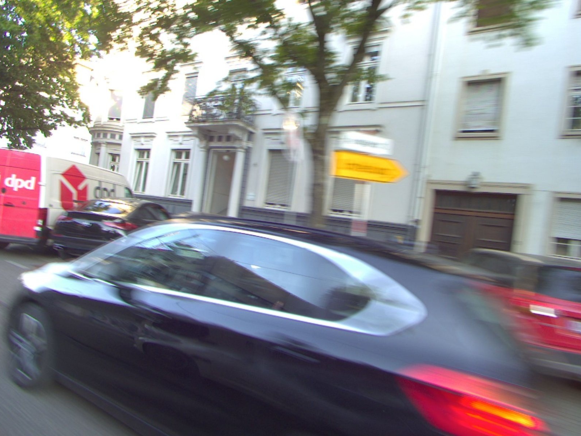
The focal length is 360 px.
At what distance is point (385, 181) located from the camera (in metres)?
5.09

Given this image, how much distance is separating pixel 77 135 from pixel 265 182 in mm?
26945

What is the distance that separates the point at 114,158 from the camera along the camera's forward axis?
23.3m

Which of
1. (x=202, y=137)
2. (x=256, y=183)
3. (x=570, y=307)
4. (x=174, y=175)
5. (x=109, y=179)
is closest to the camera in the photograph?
(x=570, y=307)

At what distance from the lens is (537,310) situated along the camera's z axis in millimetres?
4042

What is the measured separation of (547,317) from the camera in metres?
4.02

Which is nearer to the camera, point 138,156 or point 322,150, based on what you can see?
point 322,150

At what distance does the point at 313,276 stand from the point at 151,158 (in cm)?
1630

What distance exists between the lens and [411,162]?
11.1 meters

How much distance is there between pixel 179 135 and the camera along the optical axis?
16610mm

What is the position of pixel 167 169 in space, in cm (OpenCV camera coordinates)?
(-582, -221, 1697)

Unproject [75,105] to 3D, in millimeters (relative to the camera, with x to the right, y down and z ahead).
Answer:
(-8697, -4379, 14549)

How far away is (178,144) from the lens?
16708 millimetres

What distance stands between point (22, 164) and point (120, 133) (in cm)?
1231

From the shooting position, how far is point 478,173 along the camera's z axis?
10.1 meters

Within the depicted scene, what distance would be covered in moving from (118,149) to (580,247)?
821 inches

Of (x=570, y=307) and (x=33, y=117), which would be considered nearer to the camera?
(x=570, y=307)

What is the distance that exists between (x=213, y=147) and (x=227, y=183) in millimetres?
1981

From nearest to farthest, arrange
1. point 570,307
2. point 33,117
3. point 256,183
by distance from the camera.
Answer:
point 570,307, point 256,183, point 33,117

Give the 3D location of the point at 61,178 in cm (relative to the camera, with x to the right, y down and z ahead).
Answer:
(-584, -97, 911)

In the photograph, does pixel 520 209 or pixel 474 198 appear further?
pixel 474 198

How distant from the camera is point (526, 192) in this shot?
9.48m

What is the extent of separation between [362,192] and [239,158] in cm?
517
